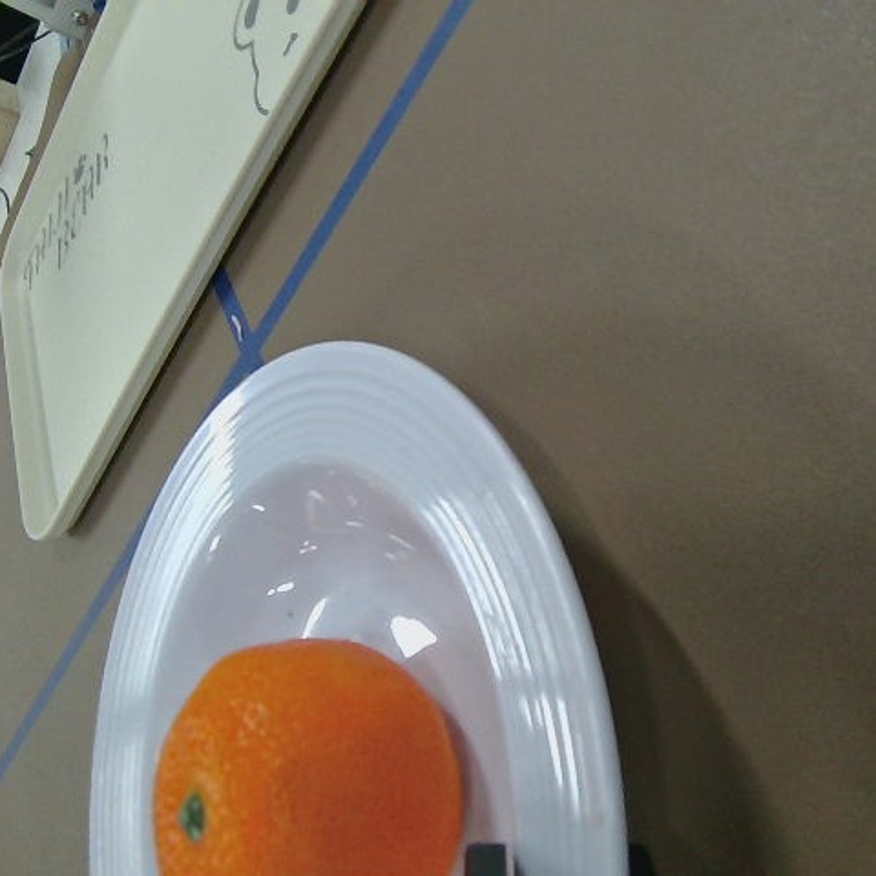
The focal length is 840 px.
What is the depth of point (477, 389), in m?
0.23
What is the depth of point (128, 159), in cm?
45.5
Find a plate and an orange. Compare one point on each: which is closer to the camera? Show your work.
Plate: pixel (345, 500), depth ≈ 21.3 cm
Orange: pixel (309, 765), depth ≈ 15.8 cm
Compare the depths: 15.8 < 21.3
Answer: orange
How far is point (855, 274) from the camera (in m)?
0.16
